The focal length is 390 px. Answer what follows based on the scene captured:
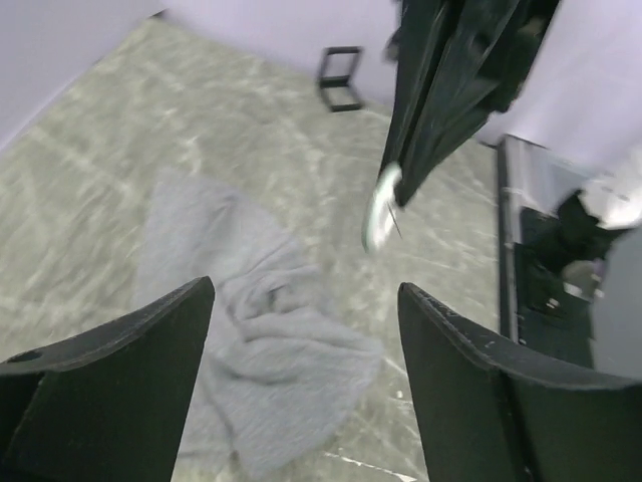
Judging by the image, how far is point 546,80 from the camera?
2.284ft

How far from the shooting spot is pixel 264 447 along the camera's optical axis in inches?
13.95

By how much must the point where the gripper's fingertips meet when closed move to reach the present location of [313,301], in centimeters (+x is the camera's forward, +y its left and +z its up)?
(34.7, 0.2, -5.6)

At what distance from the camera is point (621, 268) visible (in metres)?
0.68

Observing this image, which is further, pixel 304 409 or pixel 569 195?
pixel 569 195

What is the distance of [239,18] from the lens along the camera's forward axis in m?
0.72

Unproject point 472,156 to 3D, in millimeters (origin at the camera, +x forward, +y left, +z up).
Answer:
(739, -290, 165)

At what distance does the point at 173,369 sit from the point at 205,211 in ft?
1.43

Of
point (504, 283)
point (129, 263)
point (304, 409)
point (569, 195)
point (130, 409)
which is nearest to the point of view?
point (130, 409)

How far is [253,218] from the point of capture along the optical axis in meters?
0.54

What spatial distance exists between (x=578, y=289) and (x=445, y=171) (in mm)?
286

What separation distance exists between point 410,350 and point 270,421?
0.917 ft

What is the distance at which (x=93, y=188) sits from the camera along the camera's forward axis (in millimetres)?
508

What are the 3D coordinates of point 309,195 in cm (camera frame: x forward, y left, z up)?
(59.1, 1.5, 7.2)

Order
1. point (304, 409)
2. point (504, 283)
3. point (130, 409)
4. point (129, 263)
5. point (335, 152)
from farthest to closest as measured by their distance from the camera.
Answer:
point (335, 152) → point (504, 283) → point (129, 263) → point (304, 409) → point (130, 409)

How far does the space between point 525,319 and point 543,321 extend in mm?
31

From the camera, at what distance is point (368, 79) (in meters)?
0.76

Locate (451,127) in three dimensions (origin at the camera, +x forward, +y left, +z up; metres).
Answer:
(0.202, -0.068, 0.060)

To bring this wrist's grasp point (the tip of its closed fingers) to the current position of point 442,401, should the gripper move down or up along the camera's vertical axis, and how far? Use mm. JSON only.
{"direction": "down", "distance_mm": 21}

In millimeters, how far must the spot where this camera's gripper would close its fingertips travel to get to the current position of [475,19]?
126

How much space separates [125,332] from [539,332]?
604 millimetres

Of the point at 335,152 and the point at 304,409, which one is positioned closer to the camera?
the point at 304,409

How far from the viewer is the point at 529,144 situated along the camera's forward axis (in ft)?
2.62

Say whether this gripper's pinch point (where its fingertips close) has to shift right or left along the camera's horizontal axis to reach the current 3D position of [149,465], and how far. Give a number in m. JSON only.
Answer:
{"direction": "left", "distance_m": 0.037}

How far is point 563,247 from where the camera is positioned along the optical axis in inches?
22.72

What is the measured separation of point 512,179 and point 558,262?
197mm

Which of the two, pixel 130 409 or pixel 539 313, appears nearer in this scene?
pixel 130 409
